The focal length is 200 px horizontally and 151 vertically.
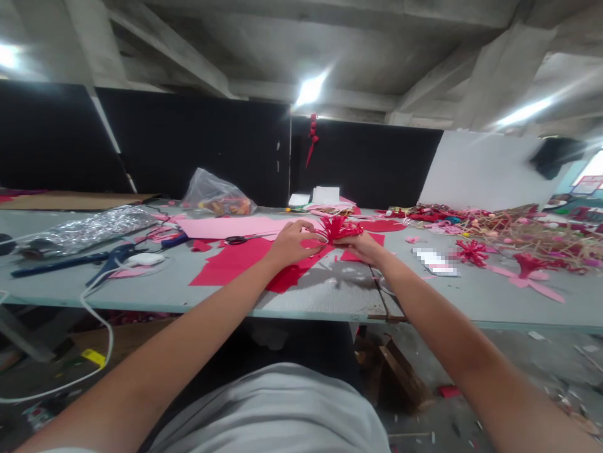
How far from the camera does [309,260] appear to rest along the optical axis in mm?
532

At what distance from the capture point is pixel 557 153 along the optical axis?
34.49 inches

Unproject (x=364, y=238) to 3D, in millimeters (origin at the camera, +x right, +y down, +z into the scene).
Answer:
(144, 36, 435)

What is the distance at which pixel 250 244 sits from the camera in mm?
634

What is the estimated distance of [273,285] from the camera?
0.422 meters

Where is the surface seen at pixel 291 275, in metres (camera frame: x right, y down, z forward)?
(-0.020, 0.150, 0.456)

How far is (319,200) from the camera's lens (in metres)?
1.115

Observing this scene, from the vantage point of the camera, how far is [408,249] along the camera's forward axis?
620mm

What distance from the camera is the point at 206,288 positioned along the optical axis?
418mm

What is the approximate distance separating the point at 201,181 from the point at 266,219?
1.038 feet

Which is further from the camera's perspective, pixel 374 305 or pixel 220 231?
pixel 220 231

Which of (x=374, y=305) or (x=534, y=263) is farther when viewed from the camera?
(x=534, y=263)

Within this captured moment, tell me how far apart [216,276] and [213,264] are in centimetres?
5.9

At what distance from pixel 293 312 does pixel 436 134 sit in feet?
4.126

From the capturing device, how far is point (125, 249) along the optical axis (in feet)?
1.804

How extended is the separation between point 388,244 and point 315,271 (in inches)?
13.30

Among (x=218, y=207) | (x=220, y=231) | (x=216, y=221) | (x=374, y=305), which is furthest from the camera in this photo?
(x=218, y=207)

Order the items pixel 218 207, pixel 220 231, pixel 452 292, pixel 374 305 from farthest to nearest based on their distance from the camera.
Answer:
pixel 218 207
pixel 220 231
pixel 452 292
pixel 374 305

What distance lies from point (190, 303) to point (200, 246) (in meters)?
0.246

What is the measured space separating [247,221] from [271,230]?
14.0 centimetres

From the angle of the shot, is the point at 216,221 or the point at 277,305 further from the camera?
the point at 216,221

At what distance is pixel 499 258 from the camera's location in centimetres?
56.0

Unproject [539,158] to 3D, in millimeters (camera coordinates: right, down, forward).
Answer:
(1338, -510, 932)
